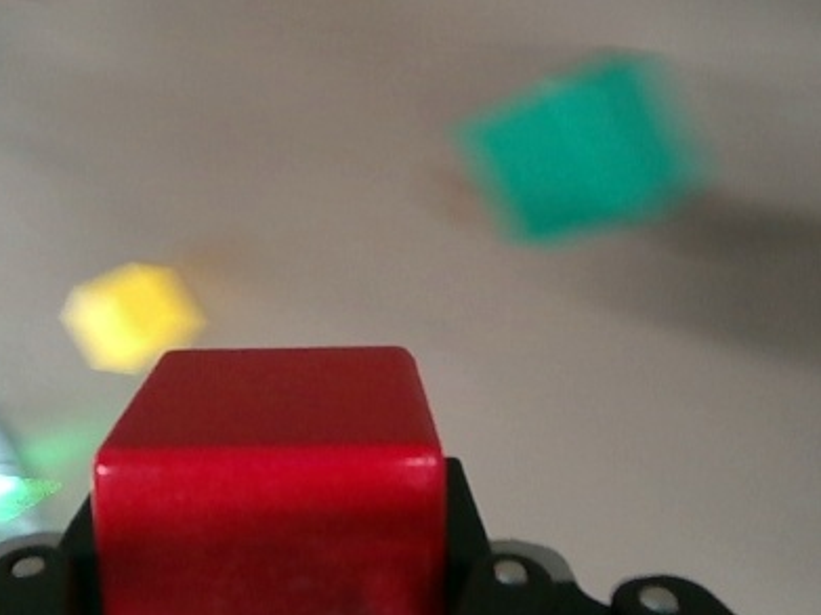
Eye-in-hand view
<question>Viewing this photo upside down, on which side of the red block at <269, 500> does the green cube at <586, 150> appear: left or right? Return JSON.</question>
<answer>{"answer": "left"}</answer>
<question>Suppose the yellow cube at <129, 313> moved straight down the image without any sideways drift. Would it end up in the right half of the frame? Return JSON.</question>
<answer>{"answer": "no"}</answer>
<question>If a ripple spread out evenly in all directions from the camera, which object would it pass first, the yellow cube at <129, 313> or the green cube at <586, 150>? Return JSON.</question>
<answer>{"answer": "the green cube"}</answer>
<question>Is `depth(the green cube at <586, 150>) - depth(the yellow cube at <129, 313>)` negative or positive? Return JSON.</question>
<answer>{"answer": "negative"}</answer>
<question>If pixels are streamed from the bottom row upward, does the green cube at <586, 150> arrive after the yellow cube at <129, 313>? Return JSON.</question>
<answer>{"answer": "yes"}</answer>
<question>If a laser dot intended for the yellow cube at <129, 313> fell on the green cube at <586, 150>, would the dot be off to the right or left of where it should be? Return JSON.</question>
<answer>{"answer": "right"}</answer>
